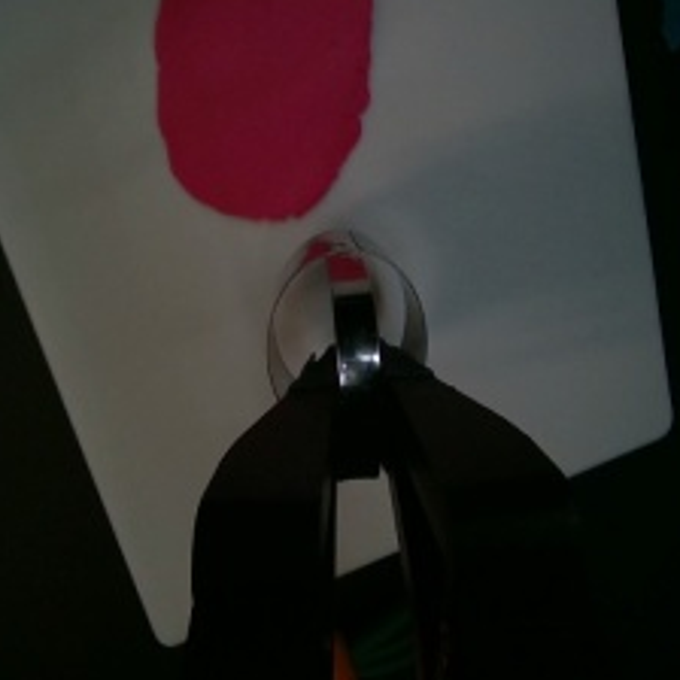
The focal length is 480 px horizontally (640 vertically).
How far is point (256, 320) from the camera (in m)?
0.203
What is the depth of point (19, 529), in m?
0.215
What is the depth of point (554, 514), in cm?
7.1
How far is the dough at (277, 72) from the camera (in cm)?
18.6
